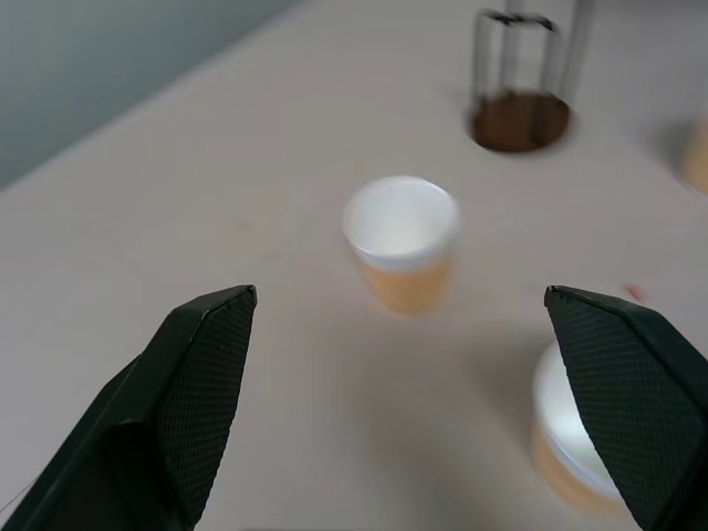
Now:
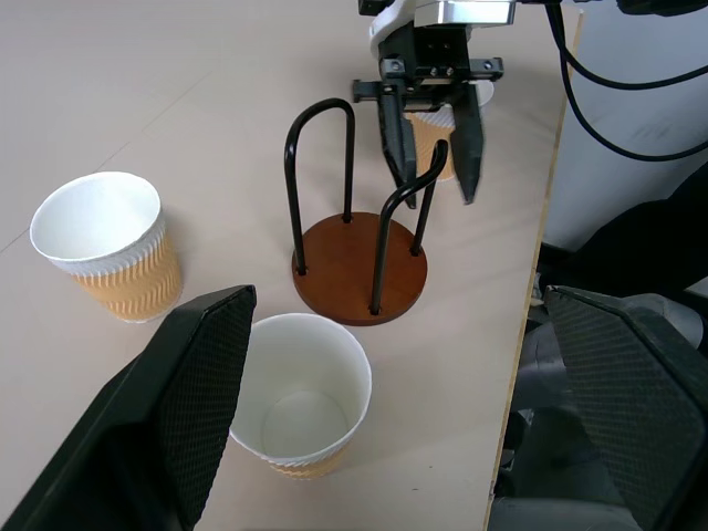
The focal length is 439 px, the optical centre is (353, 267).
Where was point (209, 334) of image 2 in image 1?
on the gripper
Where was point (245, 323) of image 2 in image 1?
on the gripper
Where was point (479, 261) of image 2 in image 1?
out of view
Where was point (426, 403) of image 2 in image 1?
out of view
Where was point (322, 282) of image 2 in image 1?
hidden
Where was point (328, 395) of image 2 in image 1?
hidden
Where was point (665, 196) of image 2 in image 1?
out of view
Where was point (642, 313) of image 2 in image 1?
on the gripper
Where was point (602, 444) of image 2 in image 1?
on the gripper
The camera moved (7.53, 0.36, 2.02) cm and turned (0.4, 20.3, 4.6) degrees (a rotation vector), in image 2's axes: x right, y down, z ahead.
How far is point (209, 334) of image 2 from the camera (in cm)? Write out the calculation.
Same point in image 1: it moves with the camera, so can't triangulate
Depth ≈ 7.6 cm
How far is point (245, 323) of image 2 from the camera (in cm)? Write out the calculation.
Same point in image 1: it moves with the camera, so can't triangulate
Depth ≈ 9.8 cm
